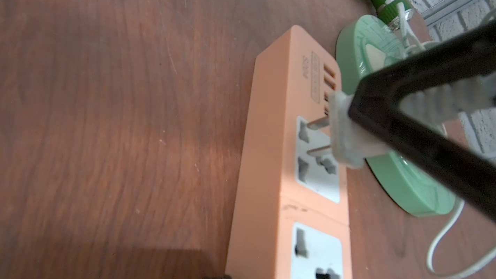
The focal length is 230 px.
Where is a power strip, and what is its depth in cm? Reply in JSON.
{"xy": [289, 251], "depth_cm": 8.6}
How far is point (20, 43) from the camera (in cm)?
8.2
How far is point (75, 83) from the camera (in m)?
0.088
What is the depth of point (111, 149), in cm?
8.9
